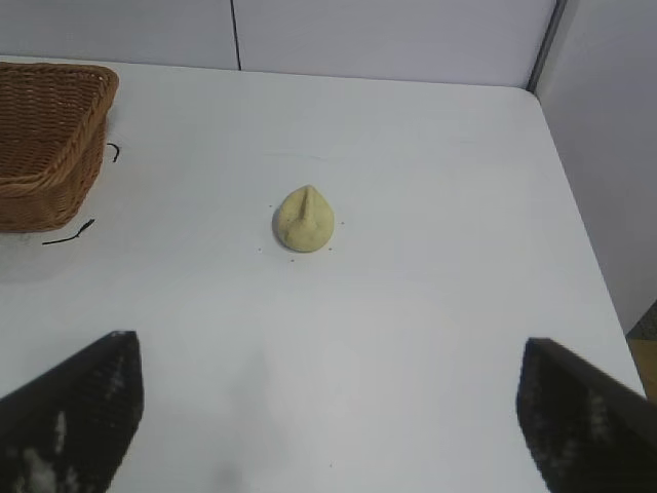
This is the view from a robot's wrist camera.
[request] Find which of the egg yolk pastry at [304, 219] and the spot at pixel [273, 468] lies farther from the camera.
[reply] The egg yolk pastry at [304, 219].
[request] Depth of the spot at pixel [524, 249] from the viewer (cm)?
[reply] 48.4 cm.
[request] Tell me how far into the scene the spot at pixel [220, 33] sits, measured from the camera. (in cm)
[reply] 68.0 cm.
[request] How far away does the spot at pixel [273, 50] sit from the point where this was shot (cm)?
[reply] 69.3 cm.
[request] Which sits in front relative to the camera, the spot at pixel [313, 173] or the spot at pixel [24, 308]?
[reply] The spot at pixel [24, 308].
[request] What is the true 3D distance from the egg yolk pastry at [304, 219] to the spot at pixel [524, 249] (cm)?
[reply] 20.3 cm.
[request] I want to know how far the spot at pixel [273, 468] is from the spot at pixel [313, 173]. (in cm)
[reply] 30.3 cm.
